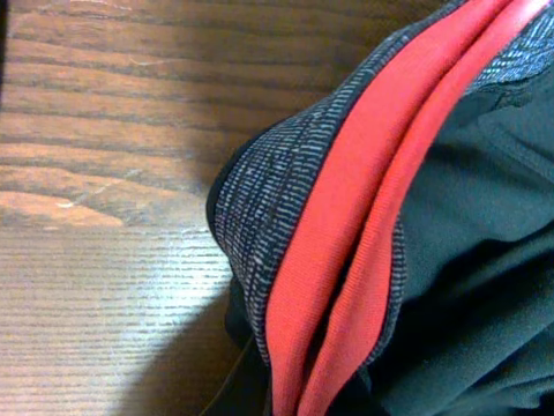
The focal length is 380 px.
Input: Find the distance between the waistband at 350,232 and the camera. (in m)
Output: Somewhere near 0.067 meters.
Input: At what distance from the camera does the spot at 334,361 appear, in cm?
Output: The spot at 334,361 sits about 6.9 centimeters away.
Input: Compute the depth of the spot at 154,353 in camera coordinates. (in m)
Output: About 0.182 meters.
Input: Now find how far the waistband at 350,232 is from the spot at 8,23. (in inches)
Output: Somewhere around 6.6 inches.
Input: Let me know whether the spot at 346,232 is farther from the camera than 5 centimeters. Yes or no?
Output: yes
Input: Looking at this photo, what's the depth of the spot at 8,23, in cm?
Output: 15.3 centimeters, roughly.
